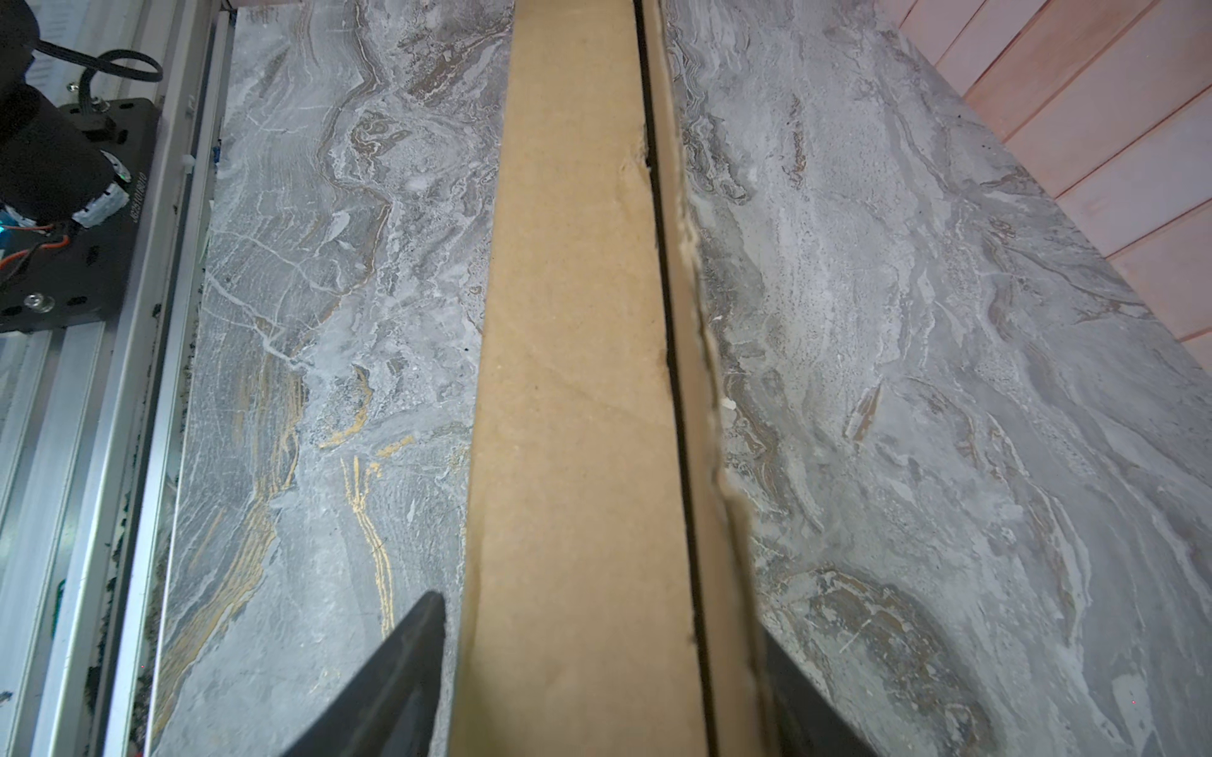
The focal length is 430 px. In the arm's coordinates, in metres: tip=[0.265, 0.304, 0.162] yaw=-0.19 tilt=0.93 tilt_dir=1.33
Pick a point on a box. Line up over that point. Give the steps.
Box: pixel (570, 393)
Spot straight below the gripper: (553, 602)
Gap right in the image ≈ -0.002 m
Gap up in the image ≈ 0.046 m
Image right, in the arm's axes = (cos(yaw), sin(yaw)) = (cos(-0.19), sin(-0.19)) = (0.982, -0.189)
Image up, in the arm's axes = (-sin(yaw), cos(yaw)) = (0.189, 0.982)
Move = gap right · image right + gap up · image up = -0.002 · (0.982, -0.189) + 0.046 · (0.189, 0.982) = (0.007, 0.046) m
Target = tip + move = (0.265, 0.304) + (0.007, 0.046) = (0.272, 0.350) m
Length of the move = √(0.007² + 0.046²) = 0.047 m
Already lined up (within 0.02 m)? 0.047 ≥ 0.02, so no
